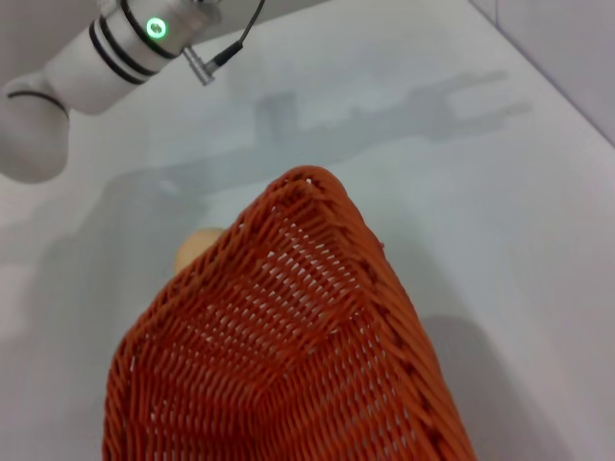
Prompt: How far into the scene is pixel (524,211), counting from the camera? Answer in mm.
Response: 437 mm

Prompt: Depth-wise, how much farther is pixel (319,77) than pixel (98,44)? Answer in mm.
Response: 182 mm

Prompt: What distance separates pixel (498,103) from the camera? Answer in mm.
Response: 528 mm

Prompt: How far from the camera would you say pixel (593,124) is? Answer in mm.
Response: 477 mm

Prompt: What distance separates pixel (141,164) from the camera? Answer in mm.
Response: 599 mm

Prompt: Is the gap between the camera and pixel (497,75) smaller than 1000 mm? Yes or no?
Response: yes

